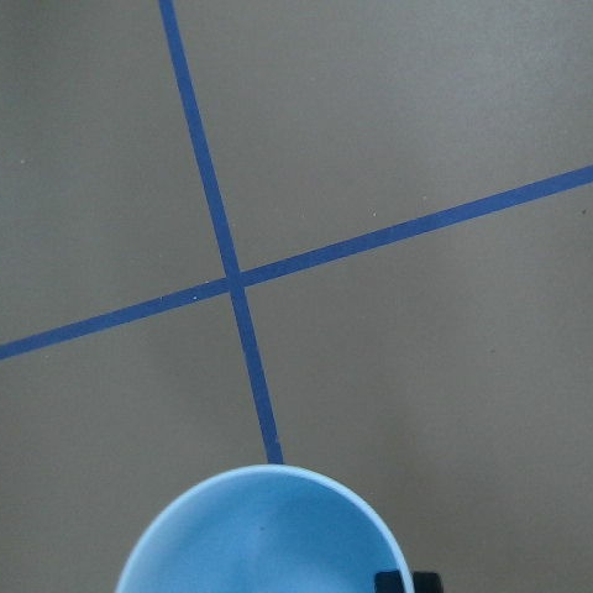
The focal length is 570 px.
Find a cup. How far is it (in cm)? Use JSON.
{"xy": [256, 528], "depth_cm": 21.2}
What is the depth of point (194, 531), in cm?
19.1
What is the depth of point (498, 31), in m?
0.355
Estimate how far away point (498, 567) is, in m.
0.322
